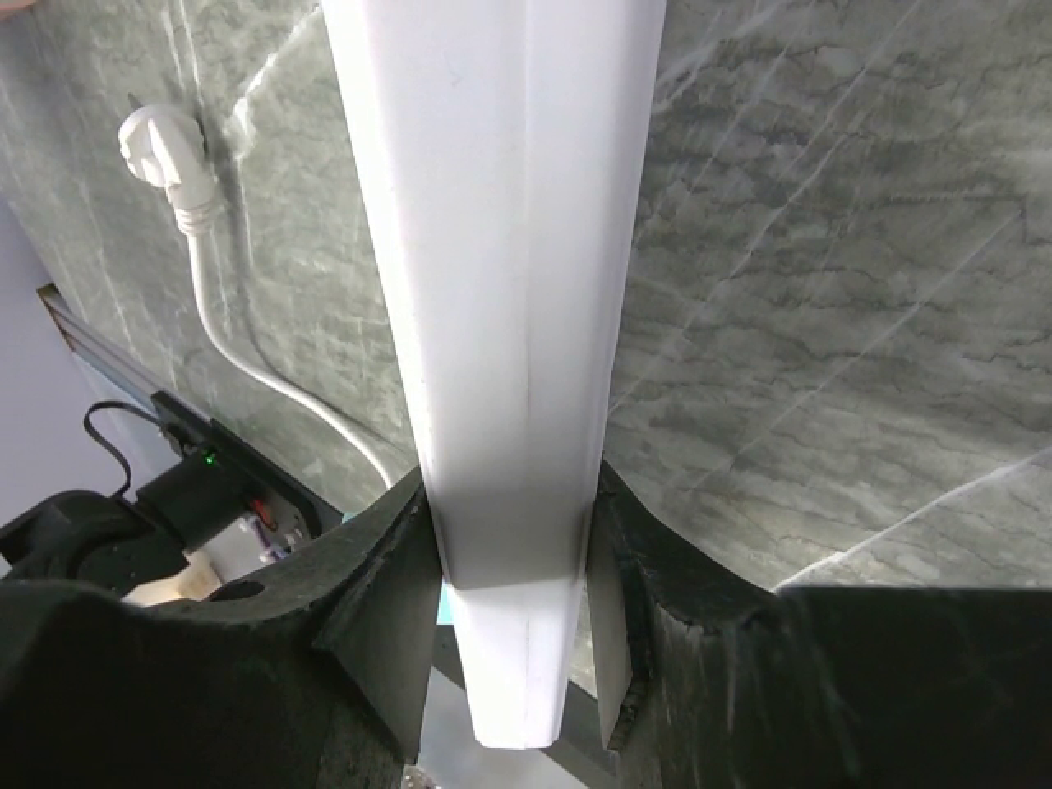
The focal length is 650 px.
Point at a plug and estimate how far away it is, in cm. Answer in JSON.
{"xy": [161, 140], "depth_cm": 25.4}
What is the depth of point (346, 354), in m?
0.299
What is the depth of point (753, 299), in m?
0.155
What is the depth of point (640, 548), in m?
0.092
